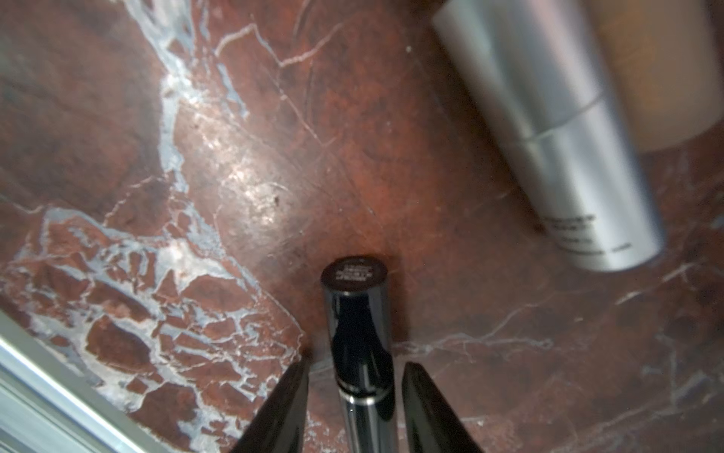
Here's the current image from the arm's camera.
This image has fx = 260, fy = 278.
Nudging the silver tube at (548, 136) so it sits further from the image's vertical centre line means moving it which way, left or right?
[A] right [B] left

[A] right

If the camera pans left, does the silver tube at (548, 136) leave the frame later or earlier than whatever is at the centre right now?
[A] earlier [B] later

[A] earlier

